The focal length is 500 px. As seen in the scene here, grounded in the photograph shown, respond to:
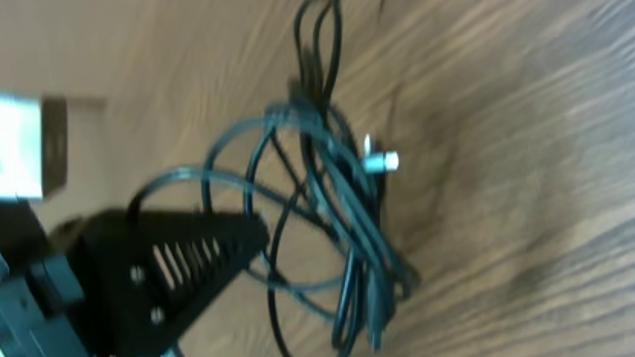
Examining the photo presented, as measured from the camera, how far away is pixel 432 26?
31.5cm

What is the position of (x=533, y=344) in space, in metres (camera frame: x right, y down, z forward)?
(0.119, 0.091, 0.263)

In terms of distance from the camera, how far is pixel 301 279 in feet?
1.497

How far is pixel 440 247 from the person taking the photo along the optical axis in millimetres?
316

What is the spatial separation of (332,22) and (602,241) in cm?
26.0

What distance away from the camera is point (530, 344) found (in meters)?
0.264

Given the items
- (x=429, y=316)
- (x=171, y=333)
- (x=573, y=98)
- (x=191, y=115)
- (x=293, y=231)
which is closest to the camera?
(x=171, y=333)

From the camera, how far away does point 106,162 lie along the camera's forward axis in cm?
108.1

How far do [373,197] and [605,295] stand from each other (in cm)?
13.4

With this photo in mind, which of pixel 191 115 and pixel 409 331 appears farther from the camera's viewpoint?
pixel 191 115

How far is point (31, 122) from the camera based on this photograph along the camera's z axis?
195 mm

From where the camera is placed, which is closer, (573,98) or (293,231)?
(573,98)

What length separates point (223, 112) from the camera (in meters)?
0.578

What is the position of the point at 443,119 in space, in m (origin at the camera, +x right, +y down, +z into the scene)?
(0.078, -0.036, 0.310)

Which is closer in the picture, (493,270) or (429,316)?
(493,270)

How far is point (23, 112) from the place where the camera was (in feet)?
0.637

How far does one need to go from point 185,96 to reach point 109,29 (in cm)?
29.1

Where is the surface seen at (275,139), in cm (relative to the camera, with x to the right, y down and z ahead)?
(-4.0, -3.6, 47.6)

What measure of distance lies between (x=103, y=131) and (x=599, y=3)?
1054 millimetres

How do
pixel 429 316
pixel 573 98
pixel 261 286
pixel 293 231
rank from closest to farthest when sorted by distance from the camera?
pixel 573 98 < pixel 429 316 < pixel 293 231 < pixel 261 286

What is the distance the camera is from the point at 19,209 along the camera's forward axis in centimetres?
21.5

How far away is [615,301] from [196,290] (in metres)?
0.197

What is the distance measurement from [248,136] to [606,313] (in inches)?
15.04
